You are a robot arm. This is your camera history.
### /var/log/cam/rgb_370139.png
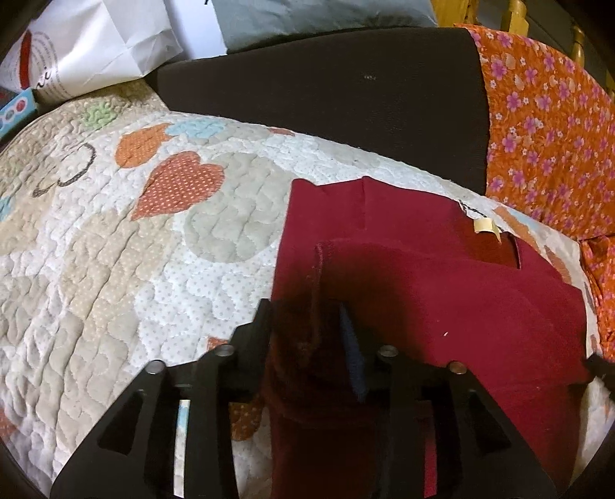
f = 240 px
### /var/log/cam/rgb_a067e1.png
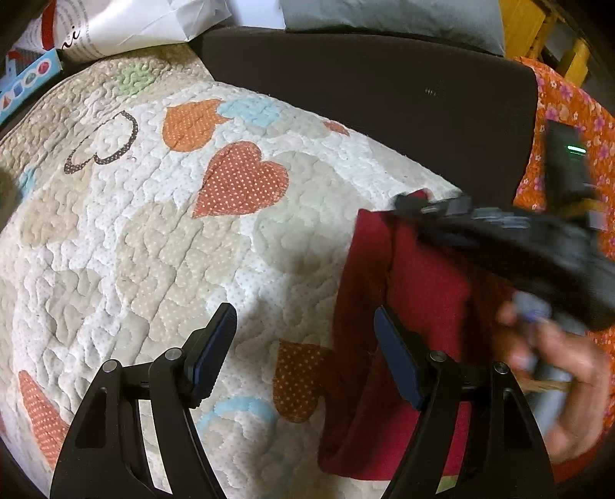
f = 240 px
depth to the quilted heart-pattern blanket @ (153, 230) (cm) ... 17
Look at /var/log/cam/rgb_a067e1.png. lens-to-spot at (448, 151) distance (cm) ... 30
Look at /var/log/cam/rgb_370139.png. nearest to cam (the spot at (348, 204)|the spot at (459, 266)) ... spot at (459, 266)
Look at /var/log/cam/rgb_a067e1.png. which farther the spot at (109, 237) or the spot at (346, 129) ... spot at (346, 129)
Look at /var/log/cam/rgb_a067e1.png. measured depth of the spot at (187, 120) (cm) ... 23
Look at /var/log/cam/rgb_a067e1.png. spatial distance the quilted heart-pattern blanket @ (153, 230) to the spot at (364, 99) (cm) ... 32
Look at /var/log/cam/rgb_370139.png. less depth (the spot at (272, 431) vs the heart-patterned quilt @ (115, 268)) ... spot at (272, 431)
